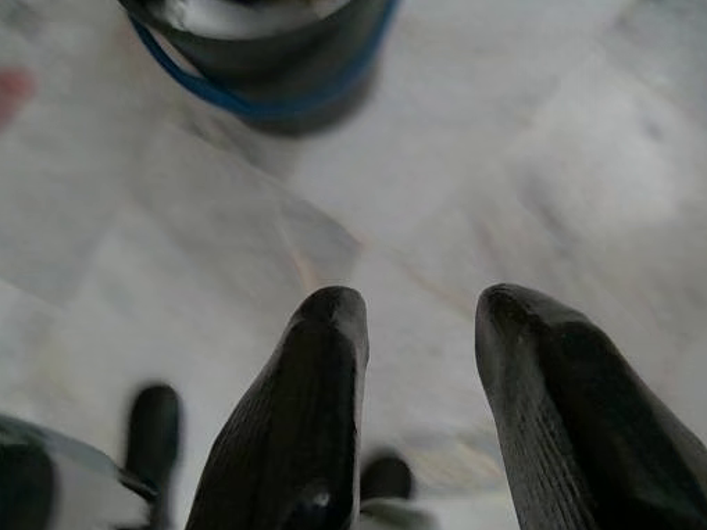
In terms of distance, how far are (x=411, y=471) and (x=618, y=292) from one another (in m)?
0.333

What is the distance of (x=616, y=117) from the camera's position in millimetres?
723

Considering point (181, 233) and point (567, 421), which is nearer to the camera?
point (567, 421)

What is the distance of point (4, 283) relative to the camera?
732mm

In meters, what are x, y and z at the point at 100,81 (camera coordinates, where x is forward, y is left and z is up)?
(0.783, 0.358, 0.260)

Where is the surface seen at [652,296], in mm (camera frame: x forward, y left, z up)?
(699, -363, -38)

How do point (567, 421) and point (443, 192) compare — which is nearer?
point (567, 421)

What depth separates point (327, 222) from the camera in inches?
28.14

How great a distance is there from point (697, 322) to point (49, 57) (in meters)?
0.949

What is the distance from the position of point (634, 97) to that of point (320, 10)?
0.427 m

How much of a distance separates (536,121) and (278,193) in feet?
1.122

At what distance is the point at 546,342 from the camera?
74 millimetres

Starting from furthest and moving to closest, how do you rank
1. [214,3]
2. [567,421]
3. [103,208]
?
[103,208]
[214,3]
[567,421]

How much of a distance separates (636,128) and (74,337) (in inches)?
30.05

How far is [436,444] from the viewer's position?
2.235ft

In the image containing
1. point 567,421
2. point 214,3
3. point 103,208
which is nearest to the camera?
point 567,421

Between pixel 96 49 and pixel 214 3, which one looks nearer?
pixel 214 3

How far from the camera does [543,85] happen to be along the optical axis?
2.391ft

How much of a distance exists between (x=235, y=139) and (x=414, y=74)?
0.248 m

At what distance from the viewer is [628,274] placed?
2.303ft

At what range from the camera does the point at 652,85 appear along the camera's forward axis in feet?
2.384

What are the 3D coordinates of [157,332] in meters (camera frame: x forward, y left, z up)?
(0.707, 0.249, -0.085)

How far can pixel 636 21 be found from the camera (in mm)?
737
